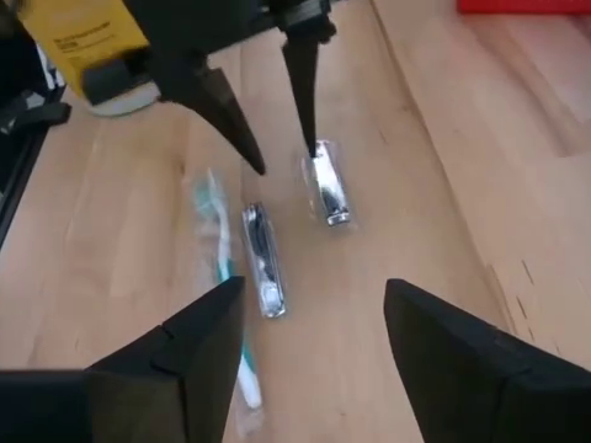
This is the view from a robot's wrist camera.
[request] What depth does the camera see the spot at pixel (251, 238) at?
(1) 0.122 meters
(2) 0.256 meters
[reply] 2
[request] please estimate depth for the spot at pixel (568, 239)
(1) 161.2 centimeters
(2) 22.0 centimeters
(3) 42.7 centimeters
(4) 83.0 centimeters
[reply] 2
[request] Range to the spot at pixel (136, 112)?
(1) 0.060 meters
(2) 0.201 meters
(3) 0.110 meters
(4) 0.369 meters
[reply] 4
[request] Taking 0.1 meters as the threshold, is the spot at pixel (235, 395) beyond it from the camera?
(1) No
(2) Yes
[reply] 2
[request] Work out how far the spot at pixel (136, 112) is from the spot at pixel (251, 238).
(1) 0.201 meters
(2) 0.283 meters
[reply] 1
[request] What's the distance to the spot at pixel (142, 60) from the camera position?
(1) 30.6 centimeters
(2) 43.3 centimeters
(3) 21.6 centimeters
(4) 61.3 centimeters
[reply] 3
